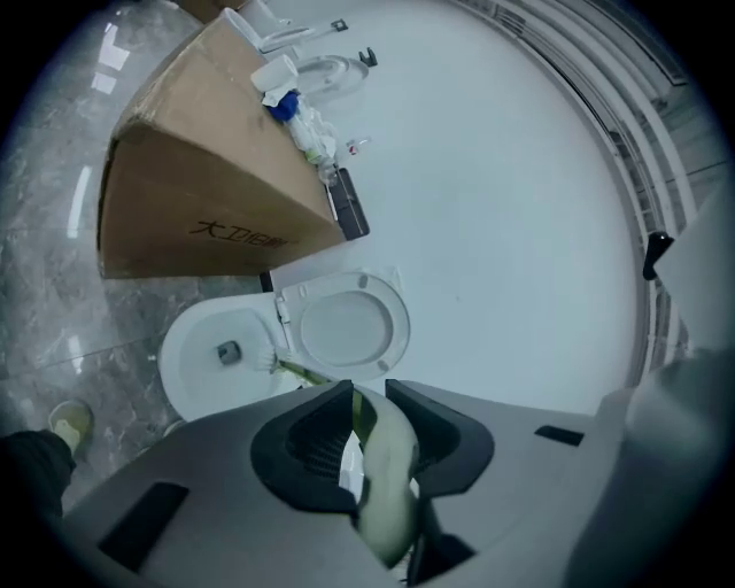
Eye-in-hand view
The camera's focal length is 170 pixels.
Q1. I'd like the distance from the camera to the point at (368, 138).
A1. roughly 636 millimeters

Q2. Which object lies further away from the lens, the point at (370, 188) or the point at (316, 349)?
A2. the point at (370, 188)

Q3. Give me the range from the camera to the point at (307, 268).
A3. roughly 835 millimeters

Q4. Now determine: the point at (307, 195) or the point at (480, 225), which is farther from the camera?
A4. the point at (480, 225)

